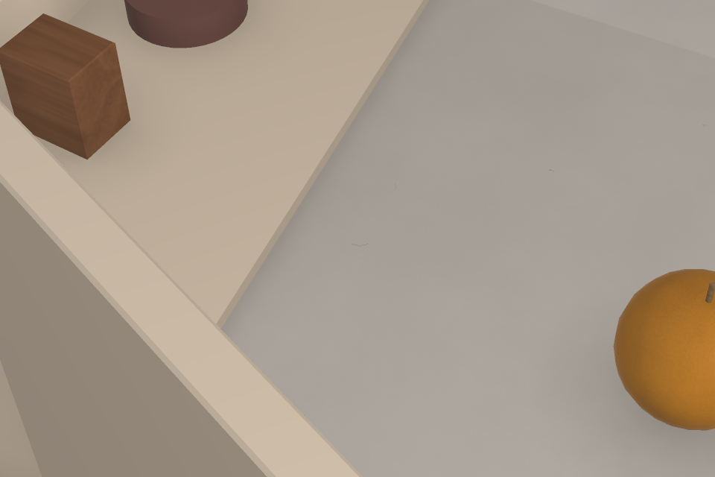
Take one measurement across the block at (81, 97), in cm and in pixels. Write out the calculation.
Real size ≈ 6.6 cm
Endpoints: (21, 31), (114, 134)
Size in pixels = sqrt((114 - 21)^2 + (134 - 31)^2) = 139 px
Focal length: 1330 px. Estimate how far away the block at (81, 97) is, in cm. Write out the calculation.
Depth = focal length * real size / size in pixels = 1330 * 6.6 / 139 = 63.2 cm
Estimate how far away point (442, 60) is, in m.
0.709
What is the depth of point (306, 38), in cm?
71.4
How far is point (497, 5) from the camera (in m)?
0.740
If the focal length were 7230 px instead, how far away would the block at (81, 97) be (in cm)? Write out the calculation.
Depth = focal length * real size / size in pixels = 7230 * 6.6 / 139 = 343.3 cm
